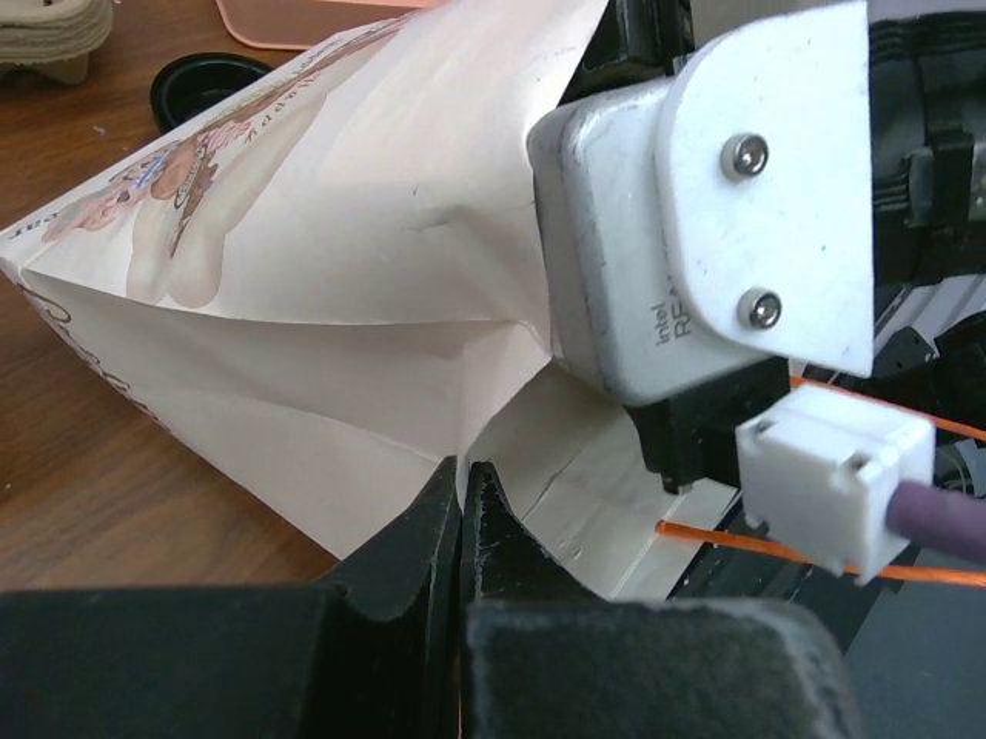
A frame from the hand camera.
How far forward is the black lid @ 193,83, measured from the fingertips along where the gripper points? Approximately 11.8 in
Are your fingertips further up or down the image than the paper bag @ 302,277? Down
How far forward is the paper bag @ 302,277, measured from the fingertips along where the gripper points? Approximately 0.9 in
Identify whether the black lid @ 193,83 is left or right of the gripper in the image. Left
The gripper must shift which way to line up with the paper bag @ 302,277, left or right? Left
